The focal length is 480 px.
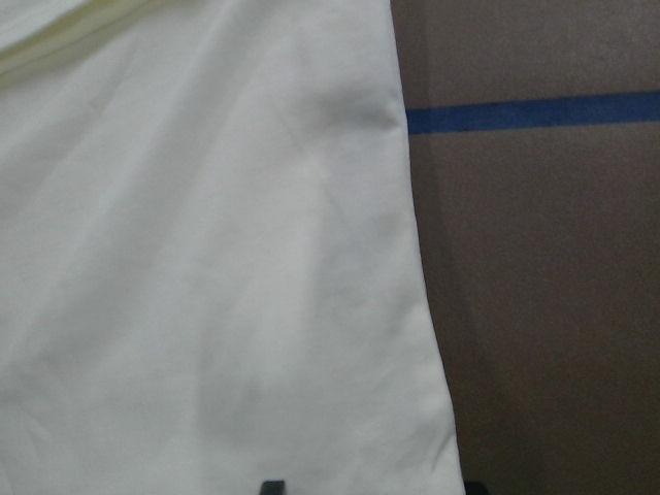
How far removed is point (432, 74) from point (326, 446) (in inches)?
5.34

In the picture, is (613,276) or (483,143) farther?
(483,143)

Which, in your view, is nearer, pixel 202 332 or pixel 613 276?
pixel 613 276

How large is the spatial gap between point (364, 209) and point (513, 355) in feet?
0.225

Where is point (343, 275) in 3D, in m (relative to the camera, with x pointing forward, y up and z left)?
(0.166, -0.010, -0.004)

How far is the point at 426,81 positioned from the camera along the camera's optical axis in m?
0.177

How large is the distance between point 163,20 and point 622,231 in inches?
8.35

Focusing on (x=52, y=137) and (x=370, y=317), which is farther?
(x=52, y=137)

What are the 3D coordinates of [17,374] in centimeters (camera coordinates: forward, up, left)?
(20.9, -5.7, 13.8)

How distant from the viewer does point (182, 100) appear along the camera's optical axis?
0.209 m

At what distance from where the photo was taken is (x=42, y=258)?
224 millimetres

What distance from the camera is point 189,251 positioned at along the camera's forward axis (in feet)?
0.628

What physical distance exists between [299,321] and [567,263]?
0.293ft

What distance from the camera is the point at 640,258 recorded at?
144 millimetres

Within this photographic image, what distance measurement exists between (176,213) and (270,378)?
0.081m

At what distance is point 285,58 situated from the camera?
0.624 feet

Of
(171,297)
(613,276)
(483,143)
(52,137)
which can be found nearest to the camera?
(613,276)

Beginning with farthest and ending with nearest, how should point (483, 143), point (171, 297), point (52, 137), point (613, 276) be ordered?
point (52, 137) → point (171, 297) → point (483, 143) → point (613, 276)

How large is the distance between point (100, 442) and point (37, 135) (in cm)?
15.5

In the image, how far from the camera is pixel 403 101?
0.179 m

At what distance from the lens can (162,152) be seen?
0.208 meters

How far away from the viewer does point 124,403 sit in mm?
189

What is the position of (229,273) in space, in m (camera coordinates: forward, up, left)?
(0.182, -0.011, 0.039)
